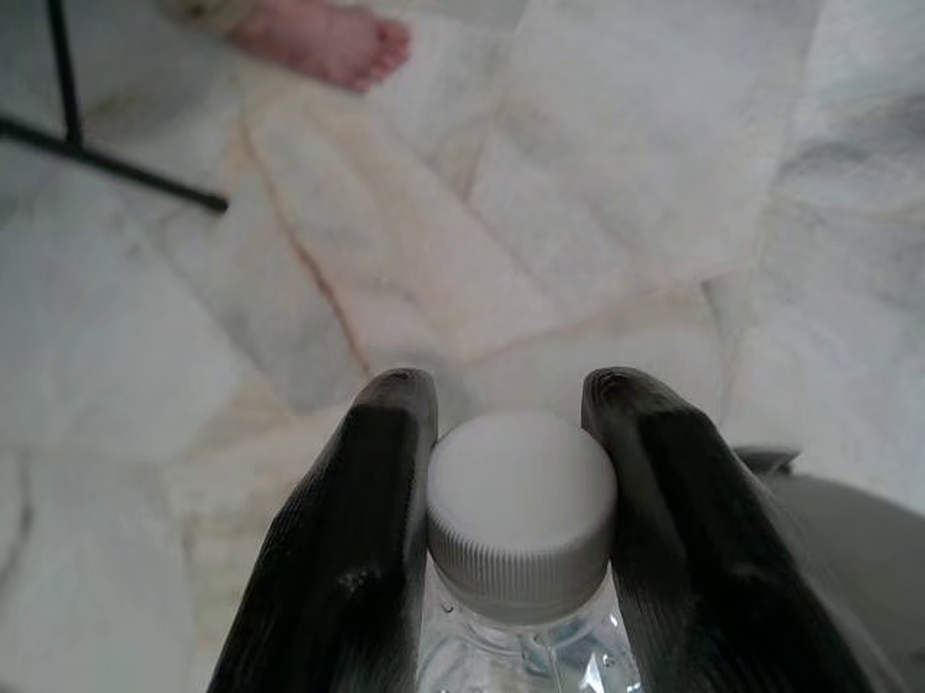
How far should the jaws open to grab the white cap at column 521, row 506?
2.4 centimetres
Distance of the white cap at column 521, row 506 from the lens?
7.7 centimetres
